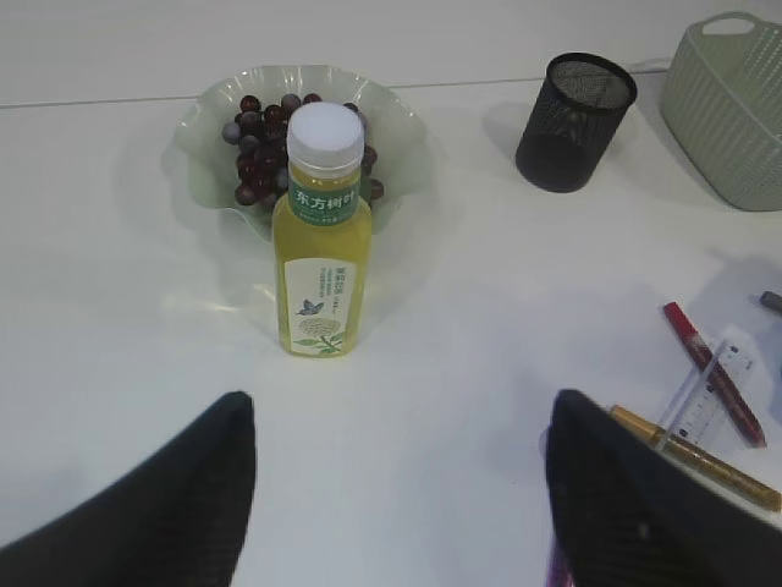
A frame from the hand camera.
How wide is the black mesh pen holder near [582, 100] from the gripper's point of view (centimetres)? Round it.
I'd estimate 7 centimeters.

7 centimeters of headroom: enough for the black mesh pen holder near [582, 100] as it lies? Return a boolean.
false

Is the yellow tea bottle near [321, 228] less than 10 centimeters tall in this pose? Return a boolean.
false

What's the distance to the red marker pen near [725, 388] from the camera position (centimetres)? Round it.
Around 48 centimeters.

